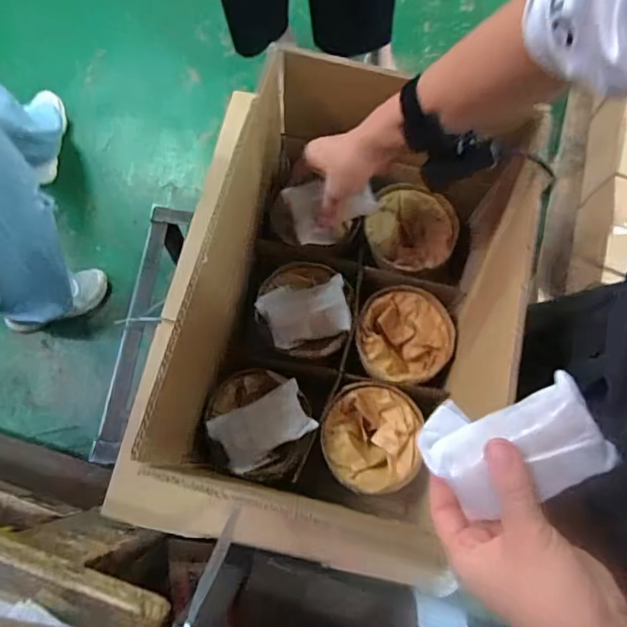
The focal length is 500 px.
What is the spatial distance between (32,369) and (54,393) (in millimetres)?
80

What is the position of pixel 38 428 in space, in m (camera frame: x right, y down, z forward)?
(-0.652, 0.274, 1.189)

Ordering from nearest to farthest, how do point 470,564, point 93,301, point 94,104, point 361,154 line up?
point 470,564 → point 361,154 → point 93,301 → point 94,104

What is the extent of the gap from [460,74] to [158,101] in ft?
4.322

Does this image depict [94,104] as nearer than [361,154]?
No

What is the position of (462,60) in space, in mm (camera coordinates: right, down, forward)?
(113, -192, 381)

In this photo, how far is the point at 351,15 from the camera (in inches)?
50.04

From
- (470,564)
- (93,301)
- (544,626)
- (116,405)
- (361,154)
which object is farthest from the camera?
(93,301)

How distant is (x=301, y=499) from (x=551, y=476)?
0.182m

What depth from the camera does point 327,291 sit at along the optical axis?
57.1cm

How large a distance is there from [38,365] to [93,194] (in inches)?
18.21

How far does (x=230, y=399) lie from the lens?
576mm

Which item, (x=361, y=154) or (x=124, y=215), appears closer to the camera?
(x=361, y=154)

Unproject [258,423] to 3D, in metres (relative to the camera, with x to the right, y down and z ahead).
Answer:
(-0.058, 0.117, 0.530)

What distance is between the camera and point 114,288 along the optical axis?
1.317 m

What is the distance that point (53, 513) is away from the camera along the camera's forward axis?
631 millimetres

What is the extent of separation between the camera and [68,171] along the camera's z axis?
137.2cm

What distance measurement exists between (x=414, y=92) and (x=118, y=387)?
0.804 m

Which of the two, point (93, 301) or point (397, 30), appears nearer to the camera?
point (93, 301)

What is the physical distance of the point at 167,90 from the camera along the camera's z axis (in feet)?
4.873

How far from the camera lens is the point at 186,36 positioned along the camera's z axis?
149.7 centimetres

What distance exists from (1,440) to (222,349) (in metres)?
0.708

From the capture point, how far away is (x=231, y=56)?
1495 mm
